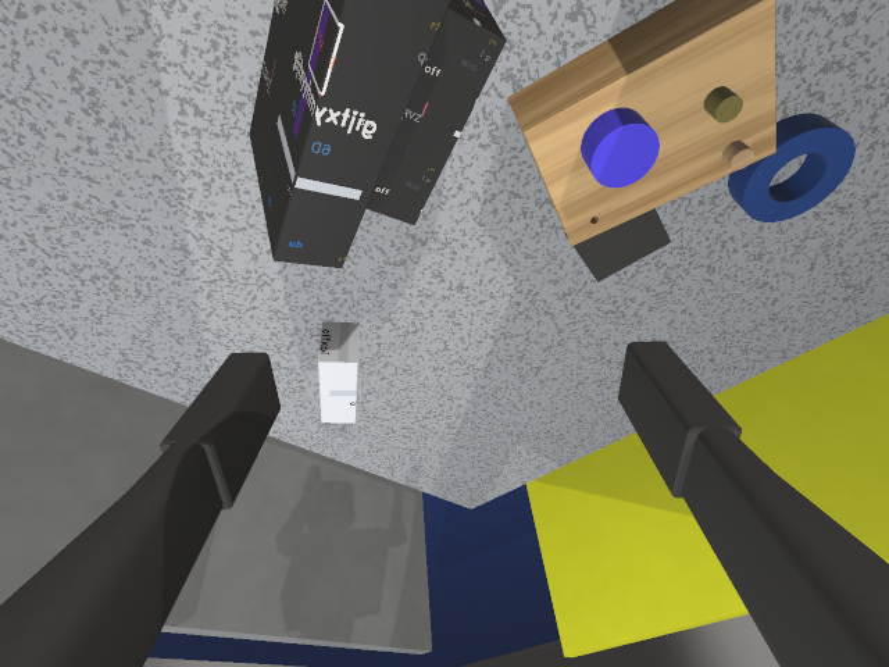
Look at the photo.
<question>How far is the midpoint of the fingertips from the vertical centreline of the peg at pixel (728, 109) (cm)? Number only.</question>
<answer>14</answer>
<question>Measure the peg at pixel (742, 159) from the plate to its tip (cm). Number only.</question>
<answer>1</answer>
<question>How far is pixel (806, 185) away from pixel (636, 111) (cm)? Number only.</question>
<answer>15</answer>
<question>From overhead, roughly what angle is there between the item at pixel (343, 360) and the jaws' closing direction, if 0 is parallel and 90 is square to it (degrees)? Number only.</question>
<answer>80</answer>
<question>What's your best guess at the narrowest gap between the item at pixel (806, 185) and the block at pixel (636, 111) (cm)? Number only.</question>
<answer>2</answer>
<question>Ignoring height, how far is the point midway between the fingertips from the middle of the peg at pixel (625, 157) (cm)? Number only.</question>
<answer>10</answer>
